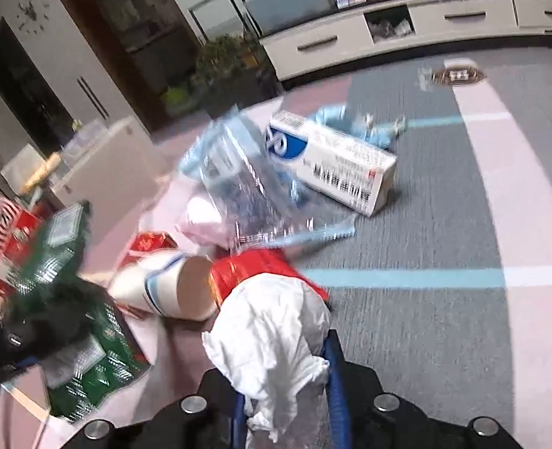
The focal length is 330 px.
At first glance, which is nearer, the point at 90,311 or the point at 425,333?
the point at 90,311

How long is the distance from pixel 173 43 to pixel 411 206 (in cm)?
370.1

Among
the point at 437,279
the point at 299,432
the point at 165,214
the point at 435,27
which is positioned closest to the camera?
the point at 299,432

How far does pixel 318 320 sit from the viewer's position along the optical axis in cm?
10.3

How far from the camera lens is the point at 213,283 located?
0.22m

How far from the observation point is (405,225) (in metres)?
0.24

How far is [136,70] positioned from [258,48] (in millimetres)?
1507

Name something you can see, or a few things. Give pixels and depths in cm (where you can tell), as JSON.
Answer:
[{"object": "crumpled white tissue", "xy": [276, 339], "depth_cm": 9.1}, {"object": "white TV cabinet", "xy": [431, 27], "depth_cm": 138.2}, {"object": "red packet", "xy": [259, 266]}, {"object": "toothpaste box", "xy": [335, 161], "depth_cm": 26.9}]

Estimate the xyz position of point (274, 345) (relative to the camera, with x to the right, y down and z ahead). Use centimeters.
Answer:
(-0.1, 3.4, 8.9)

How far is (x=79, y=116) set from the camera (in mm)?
2782

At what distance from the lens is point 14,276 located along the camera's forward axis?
0.53m

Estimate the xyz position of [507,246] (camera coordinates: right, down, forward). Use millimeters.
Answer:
(158, 11, 185)

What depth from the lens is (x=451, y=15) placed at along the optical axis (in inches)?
50.77

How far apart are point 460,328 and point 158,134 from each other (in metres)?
2.91

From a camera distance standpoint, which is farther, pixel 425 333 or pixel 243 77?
pixel 243 77

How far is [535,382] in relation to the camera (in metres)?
0.12

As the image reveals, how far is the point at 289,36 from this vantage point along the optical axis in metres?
1.64

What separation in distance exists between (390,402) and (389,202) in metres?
0.22
